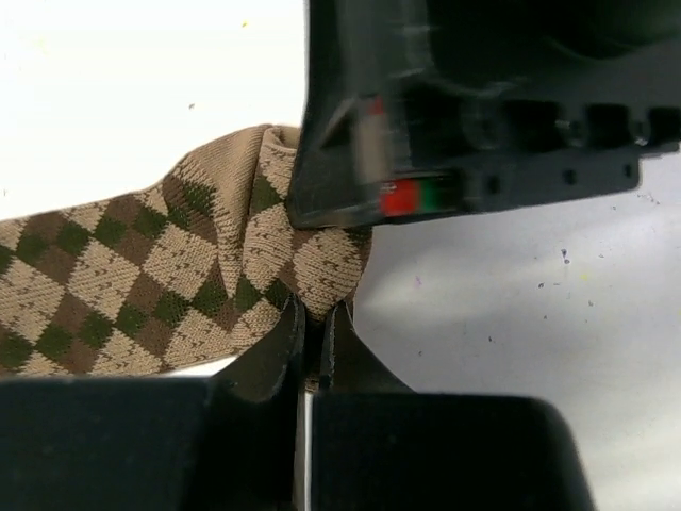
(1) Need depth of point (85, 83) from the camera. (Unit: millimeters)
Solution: 181 millimetres
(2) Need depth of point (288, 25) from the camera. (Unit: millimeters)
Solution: 182 millimetres
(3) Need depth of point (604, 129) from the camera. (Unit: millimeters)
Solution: 74 millimetres
